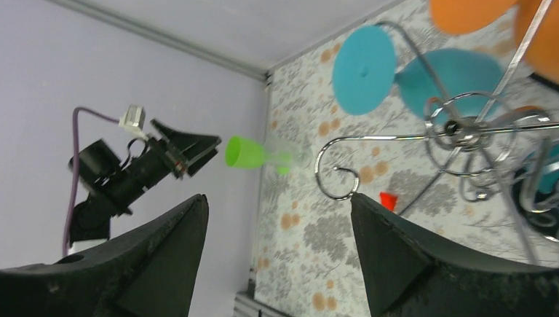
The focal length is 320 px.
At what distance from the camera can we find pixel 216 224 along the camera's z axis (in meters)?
0.964

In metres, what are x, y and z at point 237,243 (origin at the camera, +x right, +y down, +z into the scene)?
(-0.133, 0.269, 1.001)

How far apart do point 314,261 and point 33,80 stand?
0.776m

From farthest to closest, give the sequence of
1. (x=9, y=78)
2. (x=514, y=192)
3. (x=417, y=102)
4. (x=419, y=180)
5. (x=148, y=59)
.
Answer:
(x=148, y=59)
(x=9, y=78)
(x=419, y=180)
(x=514, y=192)
(x=417, y=102)

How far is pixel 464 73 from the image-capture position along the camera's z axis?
11.23 inches

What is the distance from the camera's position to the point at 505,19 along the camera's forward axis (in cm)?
49.6

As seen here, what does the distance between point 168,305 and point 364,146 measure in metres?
0.626

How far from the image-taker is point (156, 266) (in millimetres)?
87

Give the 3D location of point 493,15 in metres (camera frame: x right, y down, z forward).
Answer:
(0.129, -0.086, 0.188)

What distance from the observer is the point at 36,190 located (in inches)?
27.92

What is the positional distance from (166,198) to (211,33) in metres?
0.480

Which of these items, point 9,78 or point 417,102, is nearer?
point 417,102

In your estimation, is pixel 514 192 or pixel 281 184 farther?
pixel 281 184

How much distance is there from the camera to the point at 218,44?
936 mm

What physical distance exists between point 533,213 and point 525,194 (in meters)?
0.025

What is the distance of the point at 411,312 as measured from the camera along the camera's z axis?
0.260 ft

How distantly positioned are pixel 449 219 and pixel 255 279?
0.599 metres

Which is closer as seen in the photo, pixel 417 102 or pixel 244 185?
pixel 417 102

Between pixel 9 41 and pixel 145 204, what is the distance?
47.9 cm

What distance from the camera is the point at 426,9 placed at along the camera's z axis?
2.013ft

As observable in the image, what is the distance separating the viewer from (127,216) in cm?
81.6

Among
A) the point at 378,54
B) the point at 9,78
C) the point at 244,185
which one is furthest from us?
the point at 244,185

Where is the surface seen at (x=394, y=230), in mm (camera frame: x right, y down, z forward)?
(34, 21, 93)
